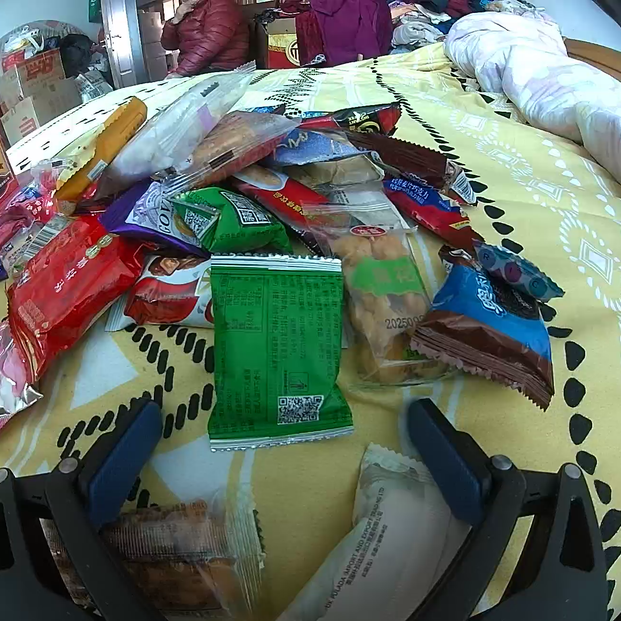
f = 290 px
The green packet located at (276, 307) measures 4.3 cm across.
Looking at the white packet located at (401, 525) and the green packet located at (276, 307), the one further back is the green packet.
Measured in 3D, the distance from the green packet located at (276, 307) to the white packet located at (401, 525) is 8.2 cm.
